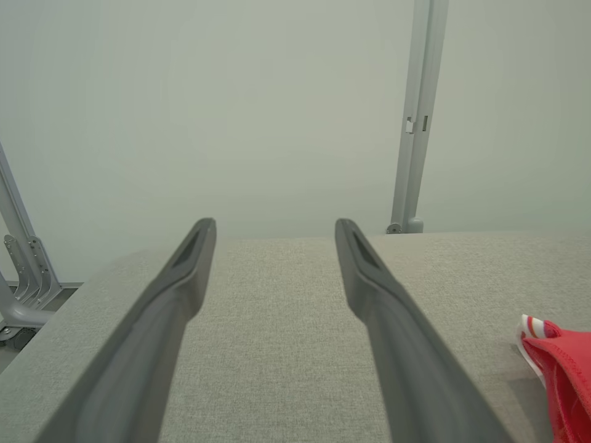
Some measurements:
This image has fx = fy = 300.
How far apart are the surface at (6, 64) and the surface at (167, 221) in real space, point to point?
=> Best guess: 50.9 cm.
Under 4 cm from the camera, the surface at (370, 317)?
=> no
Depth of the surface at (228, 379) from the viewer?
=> Close to 25.9 cm.
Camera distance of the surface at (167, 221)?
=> Around 77.6 cm.
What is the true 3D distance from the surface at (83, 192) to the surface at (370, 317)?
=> approx 86.9 cm
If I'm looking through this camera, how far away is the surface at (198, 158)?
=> It's roughly 70.8 cm from the lens.
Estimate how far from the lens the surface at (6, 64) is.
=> I'd estimate 58.2 cm.
